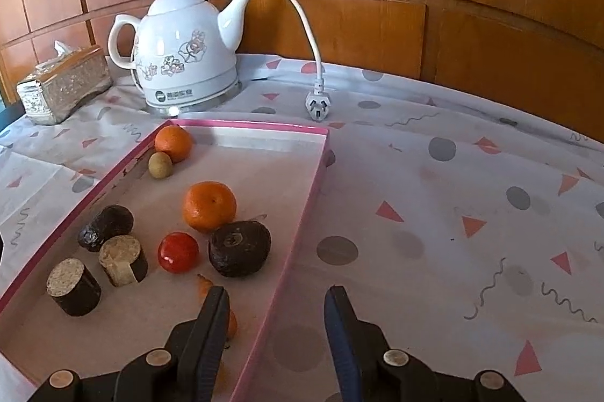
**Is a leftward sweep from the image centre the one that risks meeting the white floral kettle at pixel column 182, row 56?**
Yes.

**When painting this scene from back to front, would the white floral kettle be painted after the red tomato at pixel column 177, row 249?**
No.

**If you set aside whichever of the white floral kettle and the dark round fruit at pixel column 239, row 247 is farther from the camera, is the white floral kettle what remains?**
No.

